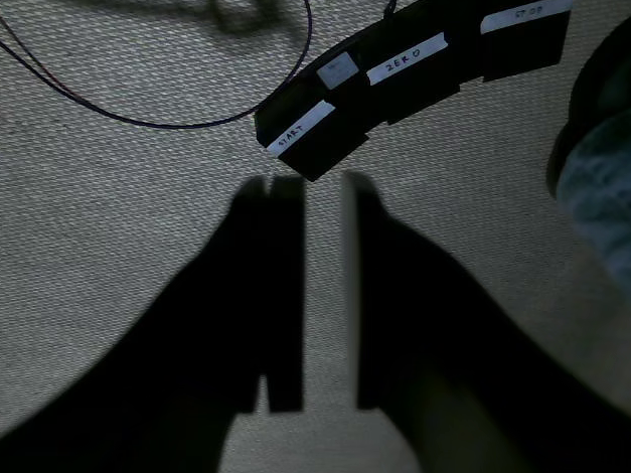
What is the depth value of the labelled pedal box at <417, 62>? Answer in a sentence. From the look of it, the labelled pedal box at <417, 62> is 68.8 centimeters from the camera.
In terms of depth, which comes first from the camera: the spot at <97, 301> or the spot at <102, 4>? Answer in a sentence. The nearer to the camera, of the spot at <97, 301> and the spot at <102, 4>, is the spot at <102, 4>.
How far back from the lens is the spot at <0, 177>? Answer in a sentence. In this image, the depth of the spot at <0, 177> is roughly 75.8 centimeters.
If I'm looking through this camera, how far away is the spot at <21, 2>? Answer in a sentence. The spot at <21, 2> lies at roughly 62.8 centimeters from the camera.
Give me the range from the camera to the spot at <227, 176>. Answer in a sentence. The spot at <227, 176> sits 82.6 centimeters from the camera.
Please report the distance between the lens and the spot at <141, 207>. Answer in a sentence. The range from the camera to the spot at <141, 207> is 83.1 centimeters.
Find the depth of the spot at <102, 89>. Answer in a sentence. In this image, the depth of the spot at <102, 89> is roughly 70.6 centimeters.
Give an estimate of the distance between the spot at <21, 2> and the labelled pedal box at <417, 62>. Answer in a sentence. Taking depth into account, the spot at <21, 2> and the labelled pedal box at <417, 62> are 47.3 centimeters apart.
